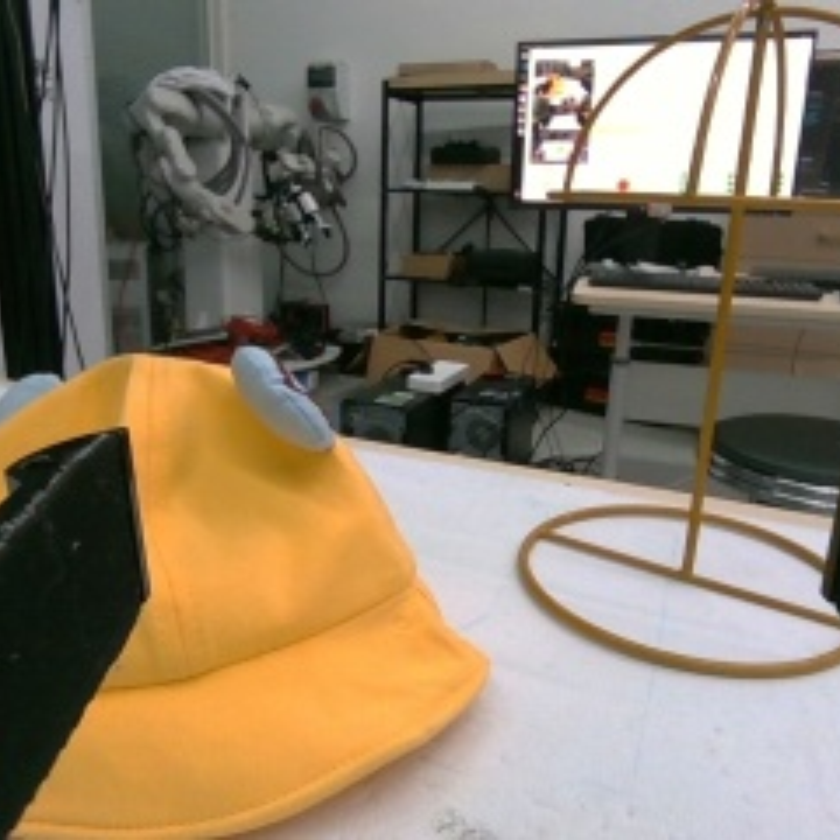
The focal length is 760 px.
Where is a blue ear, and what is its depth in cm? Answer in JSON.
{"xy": [271, 393], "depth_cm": 24.6}
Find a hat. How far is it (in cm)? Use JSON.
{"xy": [295, 670], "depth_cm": 23.4}
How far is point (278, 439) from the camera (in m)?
0.26
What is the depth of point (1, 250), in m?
1.40
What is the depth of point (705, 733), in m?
0.26
